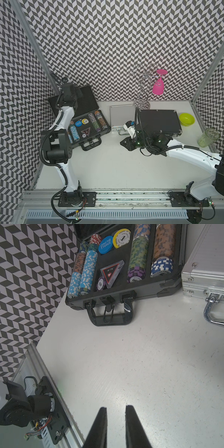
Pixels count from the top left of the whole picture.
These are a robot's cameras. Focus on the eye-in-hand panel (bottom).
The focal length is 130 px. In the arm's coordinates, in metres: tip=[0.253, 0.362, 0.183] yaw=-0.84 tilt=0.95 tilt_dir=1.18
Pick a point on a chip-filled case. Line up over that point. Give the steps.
Chip-filled case: pixel (148, 289)
Spot straight below the gripper: (155, 398)
Offset right in the image ≈ 0.021 m (measured parallel to the ground, though from here the point appears left of the landing spot)
Offset up in the image ≈ 0.197 m
Image right, in the arm's axes = (cos(yaw), sin(yaw)) = (cos(-0.84), sin(-0.84)) = (0.667, -0.745)
Image up, in the arm's axes = (-sin(yaw), cos(yaw)) = (0.745, 0.667)
Move = offset right × image right + offset up × image up = 0.021 × (0.667, -0.745) + 0.197 × (0.745, 0.667) = (0.161, 0.116) m
Goal = tip + move = (0.253, 0.362) + (0.161, 0.116) = (0.414, 0.478) m
Distance to move = √(0.161² + 0.116²) = 0.198 m
Lined up before the move (within 0.02 m)? 0.198 ≥ 0.02, so no
